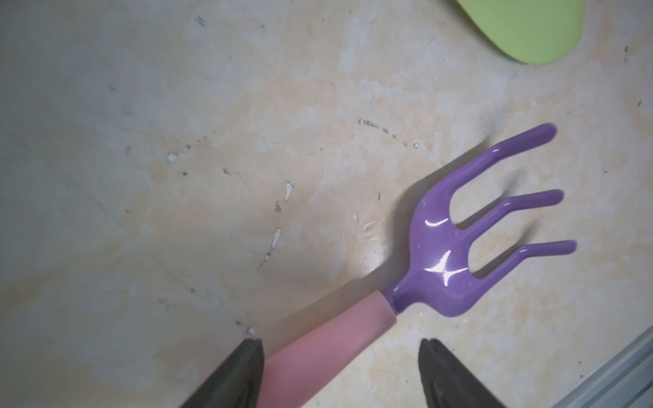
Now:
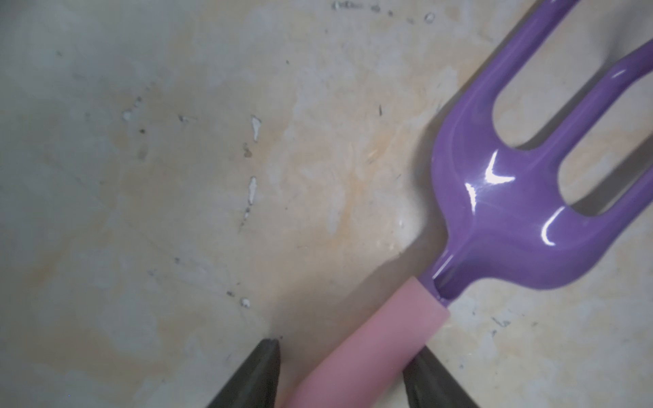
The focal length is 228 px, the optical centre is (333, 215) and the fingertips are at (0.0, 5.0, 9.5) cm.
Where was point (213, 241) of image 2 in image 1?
[232, 277]
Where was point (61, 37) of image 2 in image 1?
[120, 78]
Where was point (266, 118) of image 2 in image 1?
[298, 185]
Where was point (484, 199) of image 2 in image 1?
[431, 251]
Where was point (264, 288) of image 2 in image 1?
[270, 320]
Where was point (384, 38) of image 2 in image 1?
[388, 150]
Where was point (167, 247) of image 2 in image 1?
[185, 277]
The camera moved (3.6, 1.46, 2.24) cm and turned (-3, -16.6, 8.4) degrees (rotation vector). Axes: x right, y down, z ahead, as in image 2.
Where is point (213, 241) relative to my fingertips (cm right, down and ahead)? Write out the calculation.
Same point in image 1: (232, 277)
Lens distortion: small
Without the rotation = (232, 277) rotated by (3, 16.6, -8.4) degrees = (313, 269)
Disparity in x = 313 - 213 = 100 px
Pixels from centre = 313 - 333 = -20 px
Depth = (focal length * move right - pixels from centre * move ahead) / disparity = (228 * 3.6 - (-20) * 2.24) / 100 = (820.8 - (-44.8)) / 100 = 865.6 / 100 = 8.7 cm
Right of the camera = (x - centre x) * depth / focal length = (213 - 333) * 8.7 / 228 = -4.6 cm
Down from the camera = (y - centre y) * depth / focal length = (241 - 215) * 8.7 / 228 = 1.0 cm
Offset = (right, down, depth) - fingertips = (-4.6, 1.0, 8.7) - (0.0, 5.0, 9.5) = (-4.6, -4.0, -0.8) cm
Is that point where the fingertips would close? no
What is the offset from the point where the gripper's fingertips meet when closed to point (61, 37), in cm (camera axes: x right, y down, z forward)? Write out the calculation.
Same point in image 1: (120, 78)
Lens distortion: small
Without the rotation = (120, 78) rotated by (3, 16.6, -8.4) degrees = (202, 113)
Disparity in x = 202 - 61 = 141 px
Pixels from centre = 202 - 333 = -131 px
Depth = (focal length * move right - pixels from centre * move ahead) / disparity = (228 * 3.6 - (-131) * 2.24) / 141 = (820.8 - (-293.44)) / 141 = 1114.24 / 141 = 7.9 cm
Right of the camera ~ -9.4 cm
Down from the camera ~ -5.7 cm
Offset = (right, down, depth) - fingertips = (-9.4, -5.7, 7.9) - (0.0, 5.0, 9.5) = (-9.4, -10.7, -1.6) cm
Is that point where the fingertips would close? no
